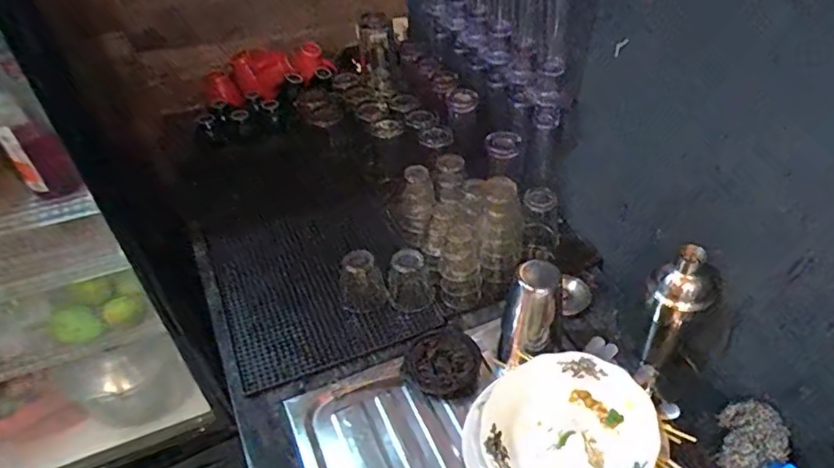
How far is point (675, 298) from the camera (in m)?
0.739
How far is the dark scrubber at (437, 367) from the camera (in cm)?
78.9
